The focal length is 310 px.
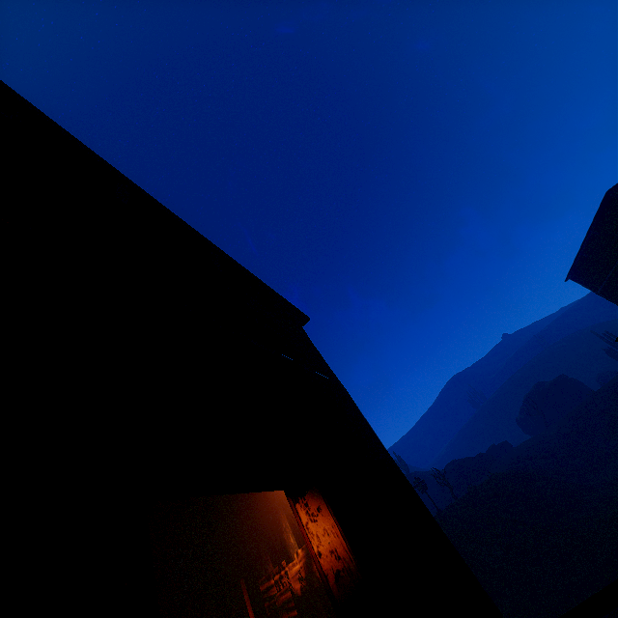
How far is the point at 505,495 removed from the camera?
81.0 ft

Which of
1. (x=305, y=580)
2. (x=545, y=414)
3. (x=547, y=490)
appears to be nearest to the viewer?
(x=305, y=580)

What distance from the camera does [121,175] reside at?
400cm

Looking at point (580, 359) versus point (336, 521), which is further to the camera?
point (580, 359)

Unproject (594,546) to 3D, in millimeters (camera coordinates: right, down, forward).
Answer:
(15756, 13090, 17062)

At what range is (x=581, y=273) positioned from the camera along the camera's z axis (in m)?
22.3

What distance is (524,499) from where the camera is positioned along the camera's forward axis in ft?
77.4

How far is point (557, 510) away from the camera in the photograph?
21766mm

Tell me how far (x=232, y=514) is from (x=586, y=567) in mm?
21432

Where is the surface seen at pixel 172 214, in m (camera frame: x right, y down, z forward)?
(-2.03, -1.40, 4.60)

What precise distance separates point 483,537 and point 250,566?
21739 mm

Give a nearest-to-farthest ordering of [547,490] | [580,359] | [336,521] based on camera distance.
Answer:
[336,521] < [547,490] < [580,359]

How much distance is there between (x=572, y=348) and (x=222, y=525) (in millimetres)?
79557

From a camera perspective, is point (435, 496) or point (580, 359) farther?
point (580, 359)

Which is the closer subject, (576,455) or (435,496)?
(576,455)

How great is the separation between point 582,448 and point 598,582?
21.5 metres

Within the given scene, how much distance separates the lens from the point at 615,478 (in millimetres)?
24562

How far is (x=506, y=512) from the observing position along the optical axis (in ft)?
73.7

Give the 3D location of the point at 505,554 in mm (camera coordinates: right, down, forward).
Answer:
(11834, 14800, 18609)

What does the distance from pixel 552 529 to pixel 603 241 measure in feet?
61.5

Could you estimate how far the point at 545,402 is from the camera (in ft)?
149

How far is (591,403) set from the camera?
34812mm

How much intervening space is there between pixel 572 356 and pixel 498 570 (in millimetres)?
60715
